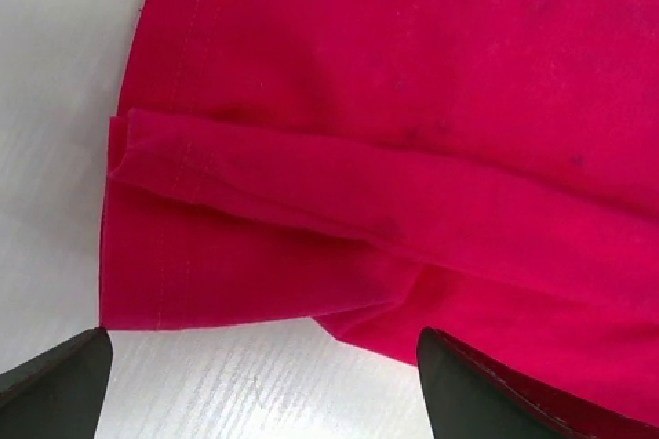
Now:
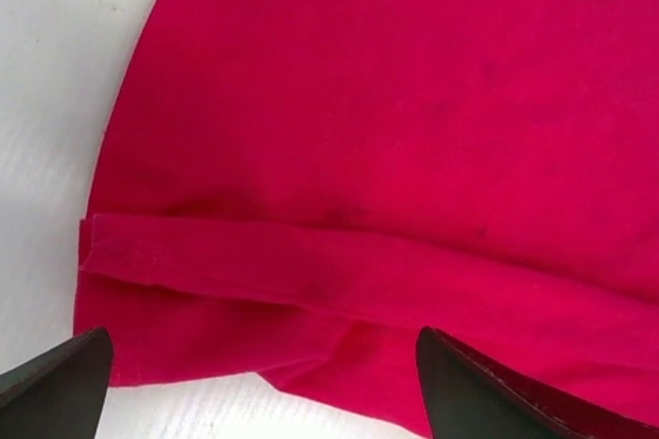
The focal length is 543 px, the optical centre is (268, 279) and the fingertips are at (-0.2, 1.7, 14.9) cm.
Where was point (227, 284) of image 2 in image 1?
[288, 208]
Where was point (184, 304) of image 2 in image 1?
[237, 229]
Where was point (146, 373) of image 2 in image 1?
[190, 314]
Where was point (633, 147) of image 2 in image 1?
out of view
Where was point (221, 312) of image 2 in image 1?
[280, 242]
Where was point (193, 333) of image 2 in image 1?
[246, 266]
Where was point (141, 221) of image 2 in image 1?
[188, 121]
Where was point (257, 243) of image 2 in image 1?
[321, 161]
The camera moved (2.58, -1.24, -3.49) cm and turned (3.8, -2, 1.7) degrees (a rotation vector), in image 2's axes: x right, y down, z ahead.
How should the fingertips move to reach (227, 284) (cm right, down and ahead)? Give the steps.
Match in image 1: (288, 208)
Lens distortion: small
Without the rotation = (288, 208) rotated by (-3.8, 2, -1.7) degrees = (305, 243)
Parallax in x = 305 − 227 = 78 px
Pixels from centre = 305 − 268 = 37 px
Depth = (focal length × move right − pixels from centre × move ahead) ÷ parallax = (543 × 2.58 − 37 × (-3.49)) ÷ 78 = (1400.94 − (-129.13)) ÷ 78 = 1530.07 ÷ 78 = 19.6 cm
Right of the camera = (x − centre x) × depth ÷ focal length = (227 − 268) × 19.6 ÷ 543 = -1.5 cm
Down from the camera = (y − centre y) × depth ÷ focal length = (284 − 279) × 19.6 ÷ 543 = 0.2 cm
Offset = (right, down, depth) − fingertips = (-1.5, 0.2, 19.6) − (-0.2, 1.7, 14.9) = (-1.3, -1.5, 4.7) cm
Between the fingers? no
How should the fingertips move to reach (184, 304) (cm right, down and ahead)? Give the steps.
Match in image 1: (237, 229)
Lens distortion: small
Without the rotation = (237, 229) rotated by (-3.8, 2, -1.7) degrees = (255, 266)
Parallax in x = 255 − 184 = 71 px
Pixels from centre = 255 − 268 = -13 px
Depth = (focal length × move right − pixels from centre × move ahead) ÷ parallax = (543 × 2.58 − (-13) × (-3.49)) ÷ 71 = (1400.94 − 45.37) ÷ 71 = 1355.57 ÷ 71 = 19.1 cm
Right of the camera = (x − centre x) × depth ÷ focal length = (184 − 268) × 19.1 ÷ 543 = -3.0 cm
Down from the camera = (y − centre y) × depth ÷ focal length = (304 − 279) × 19.1 ÷ 543 = 0.9 cm
Offset = (right, down, depth) − fingertips = (-3.0, 0.9, 19.1) − (-0.2, 1.7, 14.9) = (-2.8, -0.8, 4.2) cm
Between the fingers? no
